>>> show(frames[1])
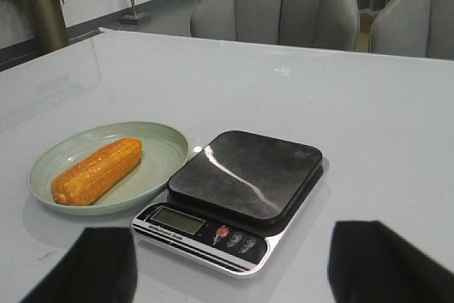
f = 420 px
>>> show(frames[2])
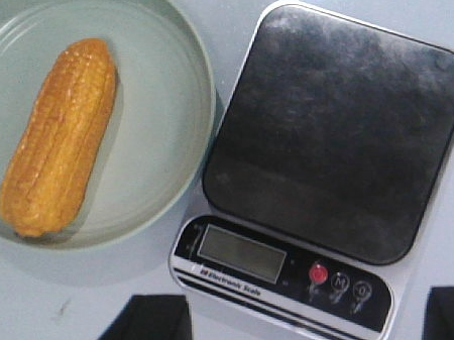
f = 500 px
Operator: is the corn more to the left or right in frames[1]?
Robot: left
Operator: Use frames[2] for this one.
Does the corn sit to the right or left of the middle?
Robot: left
